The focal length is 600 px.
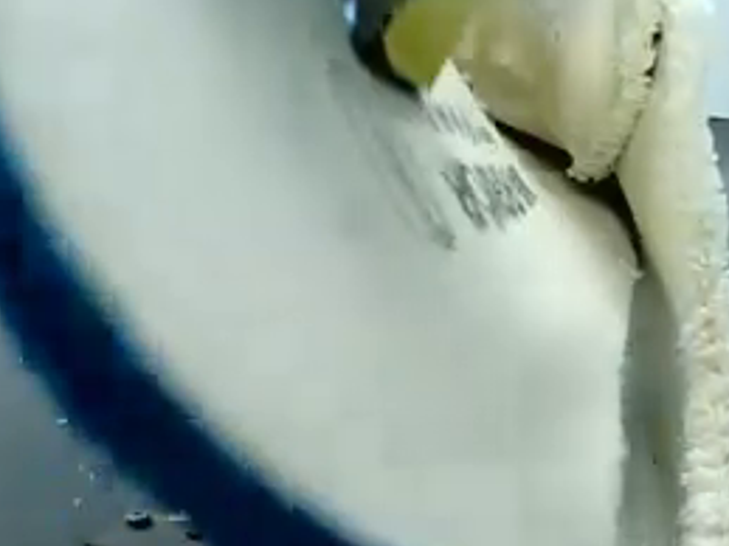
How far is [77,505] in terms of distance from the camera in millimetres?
127

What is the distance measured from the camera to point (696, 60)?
0.09 meters

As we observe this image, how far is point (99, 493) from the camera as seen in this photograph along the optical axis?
13.0 centimetres

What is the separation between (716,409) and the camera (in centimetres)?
7.3

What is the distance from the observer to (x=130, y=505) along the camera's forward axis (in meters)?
0.13
